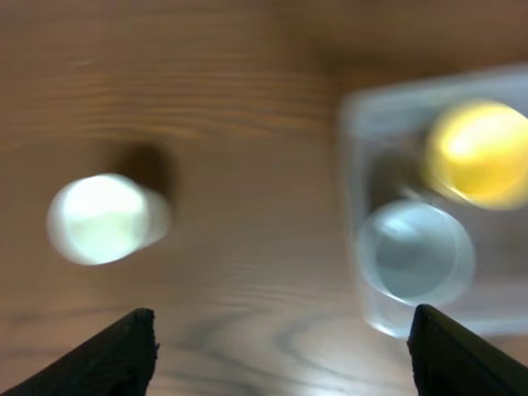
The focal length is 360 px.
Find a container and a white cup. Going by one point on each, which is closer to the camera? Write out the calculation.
Container: at (361, 110), depth: about 37.2 cm
White cup: at (102, 218), depth: about 32.8 cm
Comparison: 32.8 < 37.2
Closer to the camera: white cup
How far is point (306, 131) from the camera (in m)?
0.377
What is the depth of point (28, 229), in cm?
40.6
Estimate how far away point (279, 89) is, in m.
0.382
